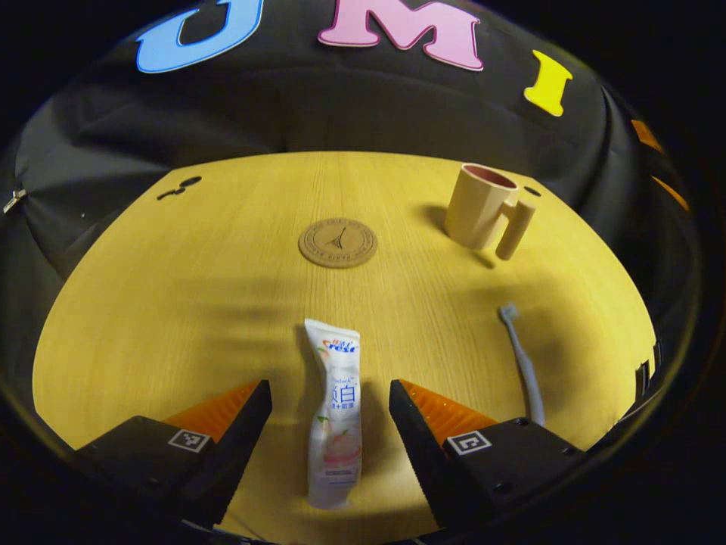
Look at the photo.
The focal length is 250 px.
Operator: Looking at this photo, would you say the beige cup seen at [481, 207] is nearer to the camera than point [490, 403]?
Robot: No.
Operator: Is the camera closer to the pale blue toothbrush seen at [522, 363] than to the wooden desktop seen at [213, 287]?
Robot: Yes.
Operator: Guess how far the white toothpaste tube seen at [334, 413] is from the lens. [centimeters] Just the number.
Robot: 12.2
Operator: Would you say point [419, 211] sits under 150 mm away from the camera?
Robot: No.
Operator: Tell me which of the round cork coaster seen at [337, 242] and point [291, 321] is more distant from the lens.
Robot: round cork coaster seen at [337, 242]
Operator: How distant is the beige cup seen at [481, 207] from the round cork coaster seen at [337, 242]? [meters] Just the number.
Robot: 0.176
